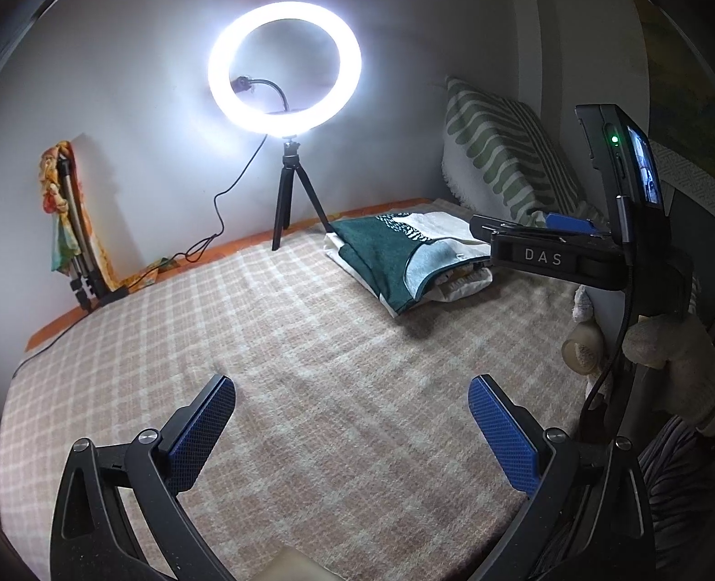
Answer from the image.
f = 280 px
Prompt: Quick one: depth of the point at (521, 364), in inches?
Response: Roughly 11 in.

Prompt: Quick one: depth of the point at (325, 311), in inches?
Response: Roughly 14 in.

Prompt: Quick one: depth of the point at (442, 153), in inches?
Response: Roughly 29 in.

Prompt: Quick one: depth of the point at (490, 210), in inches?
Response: Roughly 27 in.

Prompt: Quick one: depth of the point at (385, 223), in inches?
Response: Roughly 18 in.

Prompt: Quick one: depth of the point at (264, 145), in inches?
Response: Roughly 19 in.

